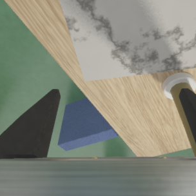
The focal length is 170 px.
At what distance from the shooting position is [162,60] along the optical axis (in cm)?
42.8

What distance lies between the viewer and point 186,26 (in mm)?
358

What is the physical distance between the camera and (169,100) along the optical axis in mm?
546

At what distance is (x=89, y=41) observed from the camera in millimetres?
393

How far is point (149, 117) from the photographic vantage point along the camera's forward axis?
616 mm

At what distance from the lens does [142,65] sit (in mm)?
442

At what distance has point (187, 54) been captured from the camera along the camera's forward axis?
0.413 meters

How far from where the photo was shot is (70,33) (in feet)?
1.240

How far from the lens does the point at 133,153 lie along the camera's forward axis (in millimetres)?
2737
